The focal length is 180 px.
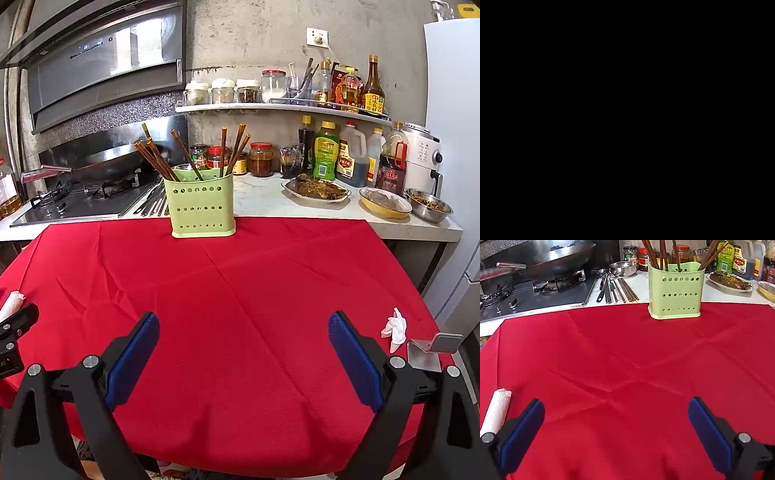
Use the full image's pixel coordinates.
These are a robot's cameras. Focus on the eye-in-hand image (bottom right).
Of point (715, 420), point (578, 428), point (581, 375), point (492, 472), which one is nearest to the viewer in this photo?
point (492, 472)

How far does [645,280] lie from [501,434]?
2.424 feet

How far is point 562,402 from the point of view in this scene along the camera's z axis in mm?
283

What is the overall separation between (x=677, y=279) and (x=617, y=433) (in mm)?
351

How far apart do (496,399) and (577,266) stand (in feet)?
1.845

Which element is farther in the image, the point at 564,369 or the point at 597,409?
the point at 564,369

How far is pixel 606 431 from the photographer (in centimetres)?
24.5

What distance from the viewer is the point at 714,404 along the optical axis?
10.29 inches

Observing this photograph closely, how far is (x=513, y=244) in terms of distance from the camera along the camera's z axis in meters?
0.677

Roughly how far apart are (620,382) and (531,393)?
16.9cm

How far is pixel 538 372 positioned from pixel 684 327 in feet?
1.153

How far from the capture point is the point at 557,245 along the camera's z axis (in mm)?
729

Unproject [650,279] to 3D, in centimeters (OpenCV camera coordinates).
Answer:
(6.0, -19.8, 40.4)

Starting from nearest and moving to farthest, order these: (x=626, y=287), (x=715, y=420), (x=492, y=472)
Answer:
(x=492, y=472) < (x=715, y=420) < (x=626, y=287)

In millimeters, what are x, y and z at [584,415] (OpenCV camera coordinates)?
(-67, 88, 264)

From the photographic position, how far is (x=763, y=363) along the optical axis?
12.25 inches

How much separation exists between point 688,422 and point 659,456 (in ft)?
0.220

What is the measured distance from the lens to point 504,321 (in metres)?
0.518

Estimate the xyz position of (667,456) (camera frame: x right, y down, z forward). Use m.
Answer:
(0.055, 0.130, 0.211)

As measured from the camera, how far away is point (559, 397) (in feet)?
0.951

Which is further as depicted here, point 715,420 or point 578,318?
point 578,318

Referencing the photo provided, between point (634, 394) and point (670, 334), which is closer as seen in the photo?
point (634, 394)

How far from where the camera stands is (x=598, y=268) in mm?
833
